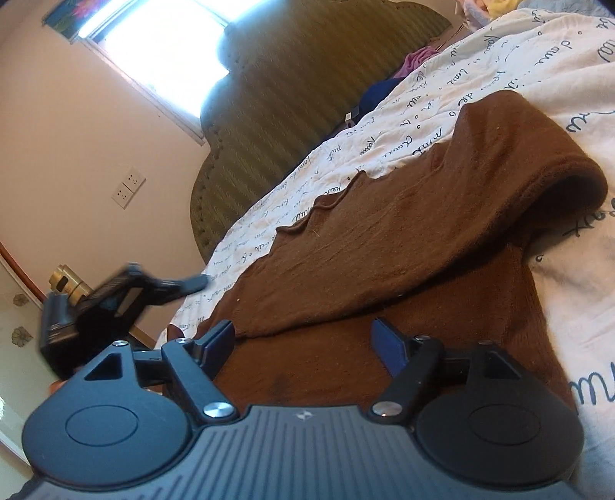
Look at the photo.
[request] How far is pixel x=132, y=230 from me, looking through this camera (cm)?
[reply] 109.6 centimetres
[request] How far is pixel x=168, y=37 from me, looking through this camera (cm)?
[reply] 100.1 centimetres
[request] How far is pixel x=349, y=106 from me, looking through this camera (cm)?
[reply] 120.7 centimetres
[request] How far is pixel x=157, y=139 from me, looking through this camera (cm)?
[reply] 107.2 centimetres
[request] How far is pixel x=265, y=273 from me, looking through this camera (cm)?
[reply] 36.1 centimetres
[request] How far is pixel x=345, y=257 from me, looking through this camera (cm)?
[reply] 22.4 centimetres
